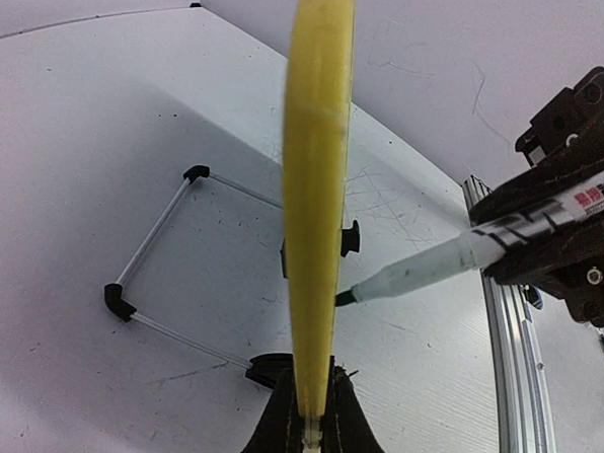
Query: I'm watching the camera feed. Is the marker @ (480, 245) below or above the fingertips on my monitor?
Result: above
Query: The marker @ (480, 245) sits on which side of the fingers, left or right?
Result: right
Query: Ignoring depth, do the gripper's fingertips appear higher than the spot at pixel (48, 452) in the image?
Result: yes
